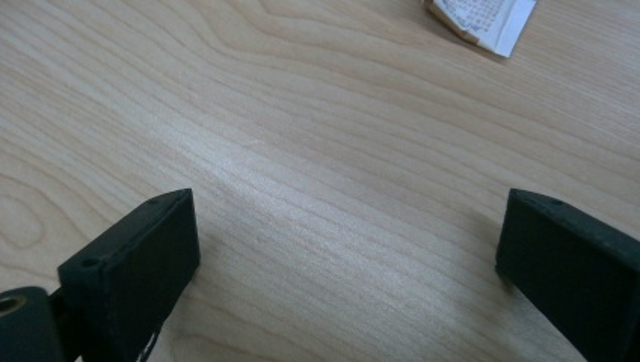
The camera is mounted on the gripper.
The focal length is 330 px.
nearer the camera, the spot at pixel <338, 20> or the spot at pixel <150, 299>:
the spot at pixel <150, 299>
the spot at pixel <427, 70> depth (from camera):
0.128 meters
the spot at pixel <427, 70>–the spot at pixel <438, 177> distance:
0.046 meters
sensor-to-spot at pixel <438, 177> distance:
0.110 meters
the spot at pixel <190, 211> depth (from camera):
0.082 meters
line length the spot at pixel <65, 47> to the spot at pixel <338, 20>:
0.113 meters
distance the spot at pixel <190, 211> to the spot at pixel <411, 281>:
0.065 meters
